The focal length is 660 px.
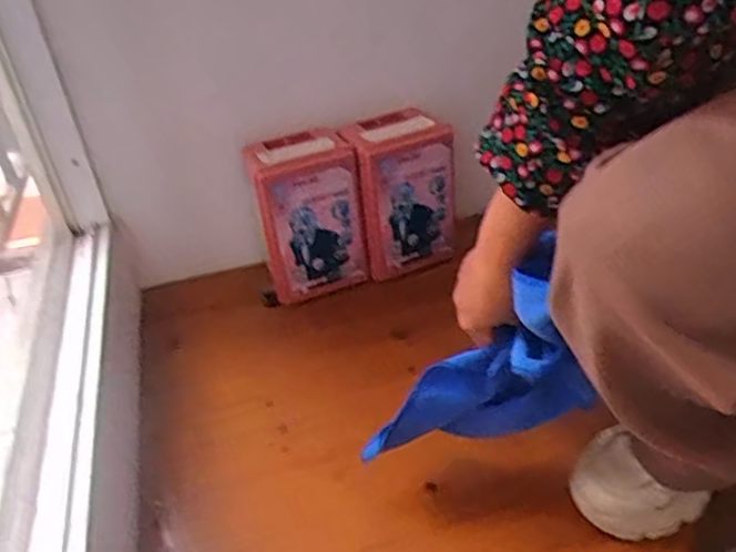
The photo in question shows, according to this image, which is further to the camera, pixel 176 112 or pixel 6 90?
pixel 6 90

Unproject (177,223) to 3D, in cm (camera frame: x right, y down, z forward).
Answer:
(-28.5, -7.9, 98.7)

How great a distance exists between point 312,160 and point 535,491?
1.610 feet

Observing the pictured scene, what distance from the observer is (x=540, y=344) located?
502mm

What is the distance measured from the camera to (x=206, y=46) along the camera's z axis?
583mm

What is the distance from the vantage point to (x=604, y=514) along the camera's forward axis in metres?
0.61

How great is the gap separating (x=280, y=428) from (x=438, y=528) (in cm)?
22.9

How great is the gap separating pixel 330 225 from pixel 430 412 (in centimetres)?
38.5

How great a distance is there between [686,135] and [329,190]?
60.5 cm

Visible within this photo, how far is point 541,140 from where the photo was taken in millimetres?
412

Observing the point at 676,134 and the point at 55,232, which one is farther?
the point at 55,232

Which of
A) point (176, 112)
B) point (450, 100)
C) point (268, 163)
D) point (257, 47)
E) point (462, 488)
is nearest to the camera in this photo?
point (257, 47)

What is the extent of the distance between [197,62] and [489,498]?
52.4 centimetres

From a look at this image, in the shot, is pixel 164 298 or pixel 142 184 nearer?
pixel 142 184

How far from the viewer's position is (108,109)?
0.81 m

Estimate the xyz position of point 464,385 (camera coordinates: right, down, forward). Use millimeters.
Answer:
(86, 97, 585)

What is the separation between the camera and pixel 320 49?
671 millimetres

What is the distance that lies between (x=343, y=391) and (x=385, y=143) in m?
0.34

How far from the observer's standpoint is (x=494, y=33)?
0.86m

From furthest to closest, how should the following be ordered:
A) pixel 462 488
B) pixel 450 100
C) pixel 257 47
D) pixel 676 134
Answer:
pixel 450 100 > pixel 462 488 > pixel 257 47 > pixel 676 134

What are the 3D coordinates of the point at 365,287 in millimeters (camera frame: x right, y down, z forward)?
(-4, 17, 969)

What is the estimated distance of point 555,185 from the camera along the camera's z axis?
1.381 feet

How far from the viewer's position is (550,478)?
68.8cm
